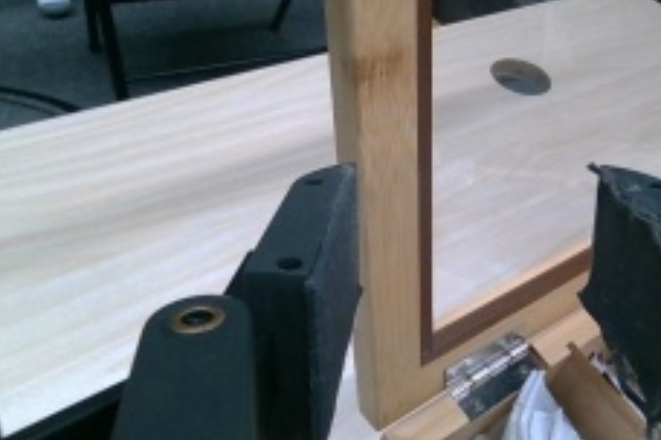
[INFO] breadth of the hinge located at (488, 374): 0.7 inches
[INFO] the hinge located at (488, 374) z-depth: 8.7 inches
